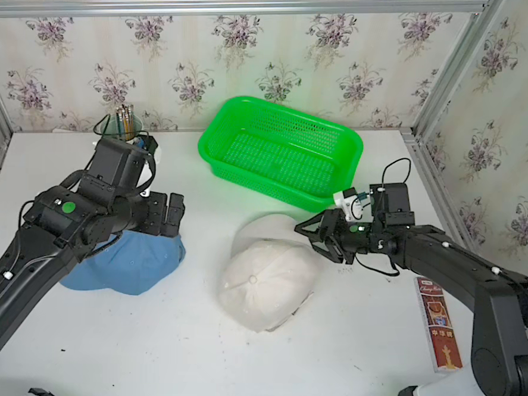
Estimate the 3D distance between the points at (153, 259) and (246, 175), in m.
0.309
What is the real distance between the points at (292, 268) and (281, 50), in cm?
56.4
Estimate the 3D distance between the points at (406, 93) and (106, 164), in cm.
97.6
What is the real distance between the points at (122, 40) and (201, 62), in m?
0.204
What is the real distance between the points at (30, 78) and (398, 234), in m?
0.944
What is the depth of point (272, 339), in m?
0.860
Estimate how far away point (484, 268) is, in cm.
53.5
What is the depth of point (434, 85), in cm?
116.2
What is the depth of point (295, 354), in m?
0.854
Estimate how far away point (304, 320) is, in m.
0.882
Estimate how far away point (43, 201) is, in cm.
50.0
